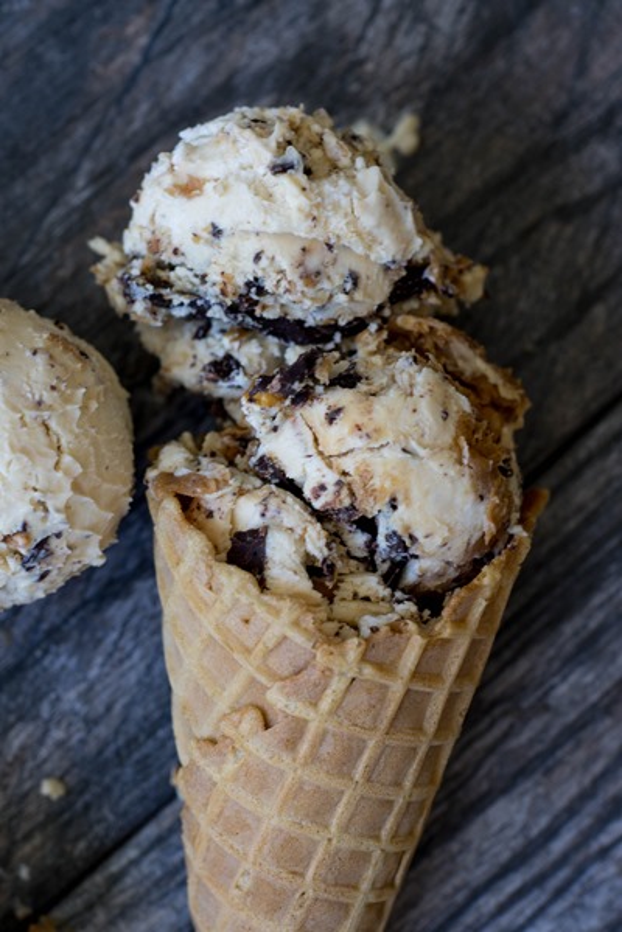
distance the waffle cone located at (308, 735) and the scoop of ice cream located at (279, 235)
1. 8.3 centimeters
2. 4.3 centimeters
1
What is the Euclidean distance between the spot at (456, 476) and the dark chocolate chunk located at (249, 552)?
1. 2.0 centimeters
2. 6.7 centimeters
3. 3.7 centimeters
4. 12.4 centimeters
3
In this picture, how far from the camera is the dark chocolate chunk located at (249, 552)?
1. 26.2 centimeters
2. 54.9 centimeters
1
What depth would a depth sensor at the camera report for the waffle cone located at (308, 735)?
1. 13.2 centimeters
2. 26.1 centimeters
2
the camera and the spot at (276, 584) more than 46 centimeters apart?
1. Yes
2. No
2
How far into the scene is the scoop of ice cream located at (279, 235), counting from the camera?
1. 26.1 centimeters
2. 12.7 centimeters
1
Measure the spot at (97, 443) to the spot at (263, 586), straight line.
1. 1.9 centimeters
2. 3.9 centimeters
2
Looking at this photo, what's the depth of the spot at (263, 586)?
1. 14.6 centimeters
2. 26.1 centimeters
2
